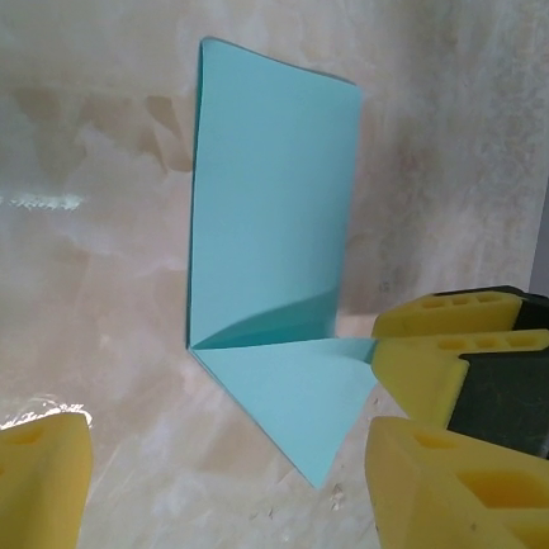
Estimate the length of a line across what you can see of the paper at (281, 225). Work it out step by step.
Real size ≈ 15.7 cm
Endpoints: (281, 64), (281, 450)
Size in the image = 450 − 64 = 386 px
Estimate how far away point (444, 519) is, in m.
0.063
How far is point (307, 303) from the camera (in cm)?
21.2
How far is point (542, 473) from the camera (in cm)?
6.8
